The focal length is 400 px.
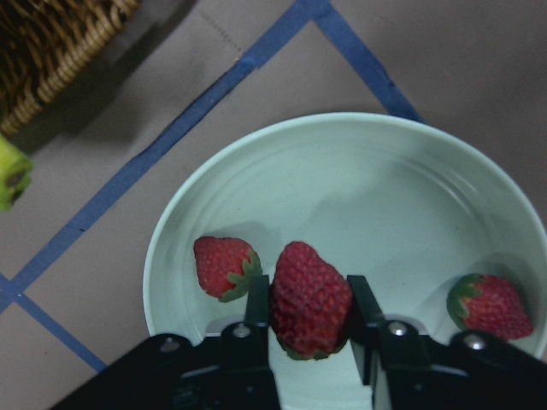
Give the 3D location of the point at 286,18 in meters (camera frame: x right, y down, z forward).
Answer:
(0.003, -0.081, 0.175)

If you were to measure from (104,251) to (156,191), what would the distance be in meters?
0.05

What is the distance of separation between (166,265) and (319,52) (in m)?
0.13

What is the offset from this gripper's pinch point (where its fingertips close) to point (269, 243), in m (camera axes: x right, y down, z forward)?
(-0.017, -0.018, 0.048)

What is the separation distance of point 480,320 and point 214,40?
0.18 metres

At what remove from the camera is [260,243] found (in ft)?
0.68

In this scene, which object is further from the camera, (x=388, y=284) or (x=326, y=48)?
(x=388, y=284)

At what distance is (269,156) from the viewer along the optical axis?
0.18 m

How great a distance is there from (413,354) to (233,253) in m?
0.10

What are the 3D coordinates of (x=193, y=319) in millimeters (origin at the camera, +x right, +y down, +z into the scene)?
(-48, 65, 222)

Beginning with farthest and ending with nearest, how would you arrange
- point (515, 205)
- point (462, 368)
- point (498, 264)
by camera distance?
point (498, 264) → point (515, 205) → point (462, 368)

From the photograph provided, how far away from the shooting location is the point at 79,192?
0.695 feet

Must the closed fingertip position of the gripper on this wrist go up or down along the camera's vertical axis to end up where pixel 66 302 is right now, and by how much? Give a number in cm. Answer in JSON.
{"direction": "down", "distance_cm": 2.1}

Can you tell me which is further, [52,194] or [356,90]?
[52,194]

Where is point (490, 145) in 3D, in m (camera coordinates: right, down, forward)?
(0.098, -0.027, 0.187)

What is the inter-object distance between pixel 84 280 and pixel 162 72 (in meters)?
0.13

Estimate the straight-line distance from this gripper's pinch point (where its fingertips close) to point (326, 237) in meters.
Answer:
0.05

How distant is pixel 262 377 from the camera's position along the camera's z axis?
84 mm

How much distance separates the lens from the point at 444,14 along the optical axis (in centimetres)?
17.0

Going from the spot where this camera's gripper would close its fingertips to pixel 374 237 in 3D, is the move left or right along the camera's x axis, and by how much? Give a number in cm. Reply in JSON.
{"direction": "right", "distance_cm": 3.6}

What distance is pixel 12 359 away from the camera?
25.7cm

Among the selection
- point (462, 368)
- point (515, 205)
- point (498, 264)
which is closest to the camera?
point (462, 368)

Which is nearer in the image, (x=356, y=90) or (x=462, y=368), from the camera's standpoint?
(x=462, y=368)

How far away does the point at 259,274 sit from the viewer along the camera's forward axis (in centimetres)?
19.4

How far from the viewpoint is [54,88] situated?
0.516ft

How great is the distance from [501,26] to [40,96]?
19.3cm

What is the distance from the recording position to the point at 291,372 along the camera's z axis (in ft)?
0.77
